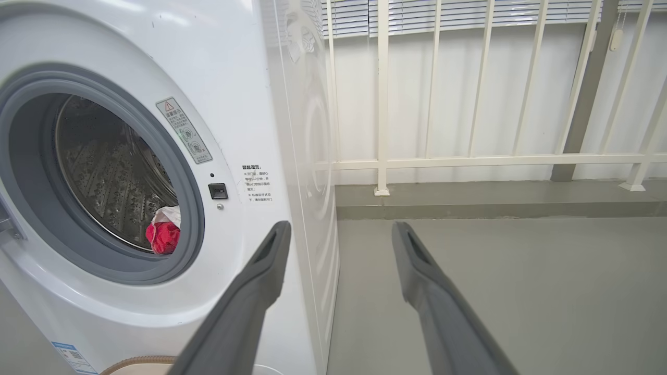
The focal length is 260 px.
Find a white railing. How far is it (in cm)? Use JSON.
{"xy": [601, 158], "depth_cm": 112.0}
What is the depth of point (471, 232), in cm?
107.3
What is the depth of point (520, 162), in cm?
118.9
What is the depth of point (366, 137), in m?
1.292
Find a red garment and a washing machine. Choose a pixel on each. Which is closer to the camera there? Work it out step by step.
Red garment: at (163, 232), depth ≈ 48.2 cm
Washing machine: at (165, 112), depth ≈ 30.4 cm
Compare the depths: 30.4 < 48.2
Closer: washing machine
